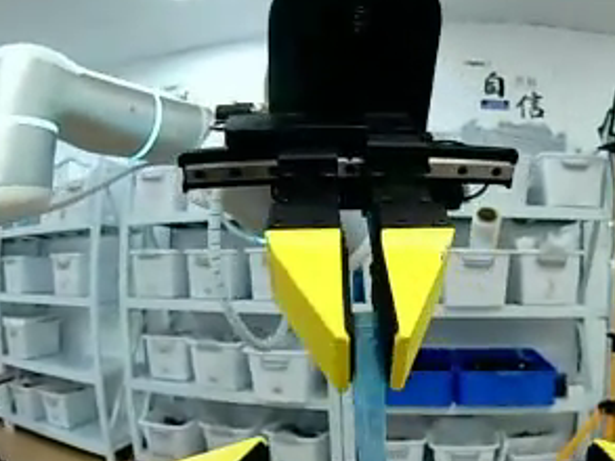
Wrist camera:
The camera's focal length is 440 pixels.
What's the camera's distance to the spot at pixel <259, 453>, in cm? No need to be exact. 10
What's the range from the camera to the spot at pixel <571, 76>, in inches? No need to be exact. 85
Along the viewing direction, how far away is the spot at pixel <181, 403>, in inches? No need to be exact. 93
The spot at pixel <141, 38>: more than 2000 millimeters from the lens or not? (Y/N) Y
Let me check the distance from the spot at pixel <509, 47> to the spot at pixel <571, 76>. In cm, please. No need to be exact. 41
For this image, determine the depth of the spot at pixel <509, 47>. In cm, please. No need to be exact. 228
